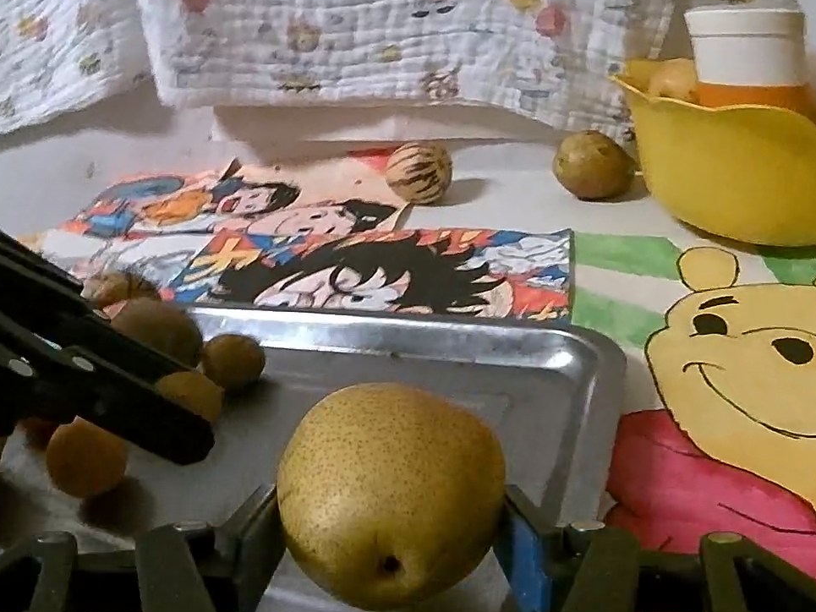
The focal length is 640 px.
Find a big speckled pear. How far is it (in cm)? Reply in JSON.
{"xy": [389, 494], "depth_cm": 11.8}
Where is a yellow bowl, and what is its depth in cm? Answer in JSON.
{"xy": [754, 179], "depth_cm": 31.4}
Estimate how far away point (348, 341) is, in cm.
31.2
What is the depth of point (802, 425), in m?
0.224
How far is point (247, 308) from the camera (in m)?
0.340
